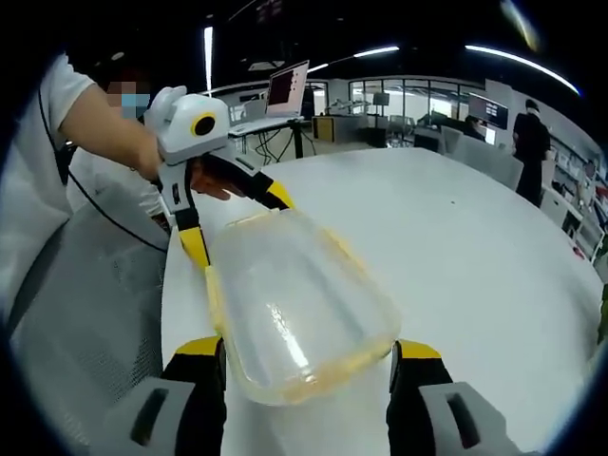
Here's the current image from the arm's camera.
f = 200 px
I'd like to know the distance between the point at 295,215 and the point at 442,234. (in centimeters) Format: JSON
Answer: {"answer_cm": 25.6}
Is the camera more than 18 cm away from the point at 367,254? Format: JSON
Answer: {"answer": true}
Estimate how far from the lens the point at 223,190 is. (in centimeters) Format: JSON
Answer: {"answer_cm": 26.2}
